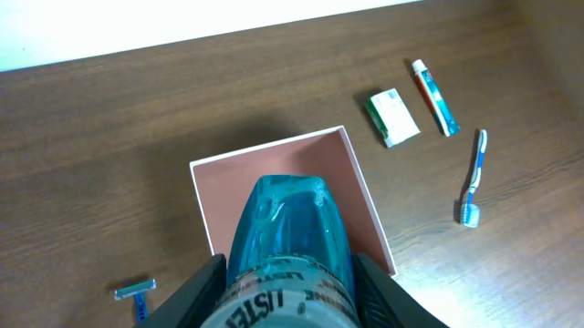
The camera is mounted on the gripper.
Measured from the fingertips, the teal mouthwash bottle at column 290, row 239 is 1.8 centimeters away.
